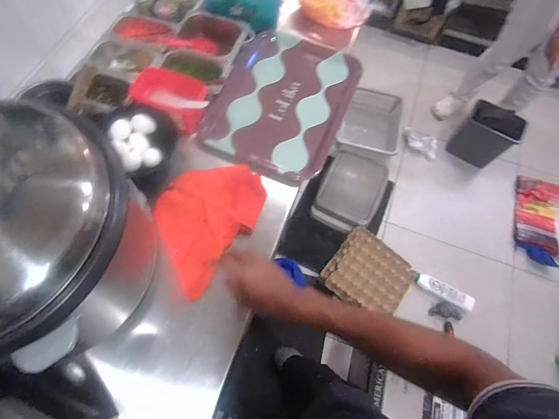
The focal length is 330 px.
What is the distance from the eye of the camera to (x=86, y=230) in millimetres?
397

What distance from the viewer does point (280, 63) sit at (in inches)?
35.36

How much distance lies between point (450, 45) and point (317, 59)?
1.412 meters

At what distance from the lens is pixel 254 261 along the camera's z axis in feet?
1.683

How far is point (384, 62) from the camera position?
2.113 metres

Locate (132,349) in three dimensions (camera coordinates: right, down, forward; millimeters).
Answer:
(-292, 277, 633)

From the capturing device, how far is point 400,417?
995 millimetres

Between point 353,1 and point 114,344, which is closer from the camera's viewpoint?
point 114,344

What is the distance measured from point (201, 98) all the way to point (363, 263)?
0.923 meters

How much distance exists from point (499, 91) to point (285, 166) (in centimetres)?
151.9

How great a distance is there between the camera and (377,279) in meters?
1.341

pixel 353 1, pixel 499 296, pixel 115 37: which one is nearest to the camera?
pixel 115 37

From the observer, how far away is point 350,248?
1.385m

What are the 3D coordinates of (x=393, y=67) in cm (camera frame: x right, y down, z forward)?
(70.3, -88.2, 207.8)

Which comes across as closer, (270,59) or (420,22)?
(270,59)

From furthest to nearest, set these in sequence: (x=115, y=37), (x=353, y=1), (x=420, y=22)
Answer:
(x=420, y=22), (x=353, y=1), (x=115, y=37)

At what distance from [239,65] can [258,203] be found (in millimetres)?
431

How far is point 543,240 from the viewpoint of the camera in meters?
1.568

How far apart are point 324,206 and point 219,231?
3.042 feet

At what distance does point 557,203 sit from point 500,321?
613 millimetres

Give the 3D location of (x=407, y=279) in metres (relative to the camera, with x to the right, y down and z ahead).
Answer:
(0.520, 0.285, 1.363)

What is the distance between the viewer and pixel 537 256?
155.0 centimetres

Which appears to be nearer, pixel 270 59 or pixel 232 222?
pixel 232 222
